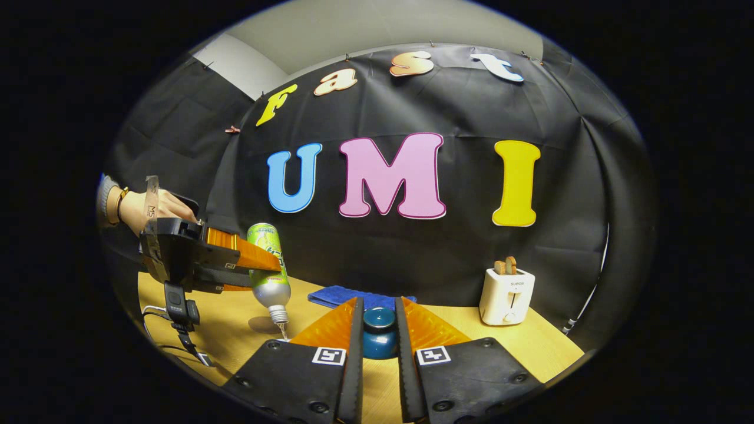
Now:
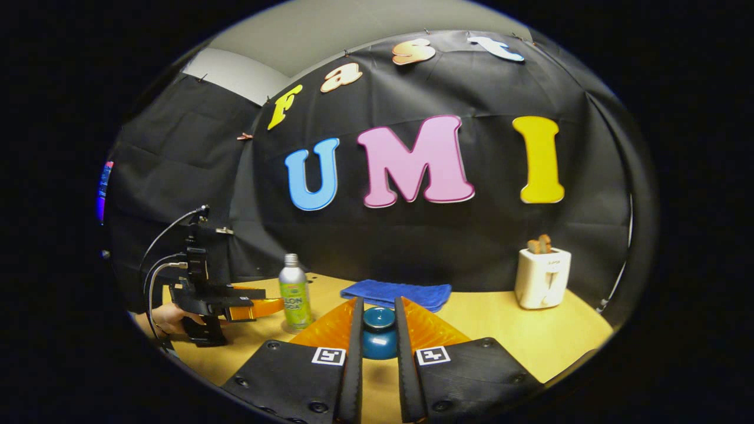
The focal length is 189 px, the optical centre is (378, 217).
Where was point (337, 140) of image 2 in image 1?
[320, 146]
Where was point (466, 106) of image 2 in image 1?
[451, 125]
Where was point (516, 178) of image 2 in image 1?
[490, 200]
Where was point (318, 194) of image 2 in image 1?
[295, 197]
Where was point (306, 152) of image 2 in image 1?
[289, 154]
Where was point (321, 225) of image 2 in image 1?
[294, 228]
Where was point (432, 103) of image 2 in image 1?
[419, 119]
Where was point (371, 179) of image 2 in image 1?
[348, 188]
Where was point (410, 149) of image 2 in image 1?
[389, 163]
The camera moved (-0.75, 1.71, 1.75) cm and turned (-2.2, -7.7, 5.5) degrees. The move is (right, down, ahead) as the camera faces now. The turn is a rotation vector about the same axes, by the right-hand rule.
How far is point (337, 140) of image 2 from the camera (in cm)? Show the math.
Match in image 1: (320, 146)
Lens distortion: too large to triangulate
Estimated depth ≈ 74.8 cm
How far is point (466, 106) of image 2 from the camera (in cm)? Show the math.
Match in image 1: (451, 125)
Lens distortion: too large to triangulate
Estimated depth ≈ 47.8 cm
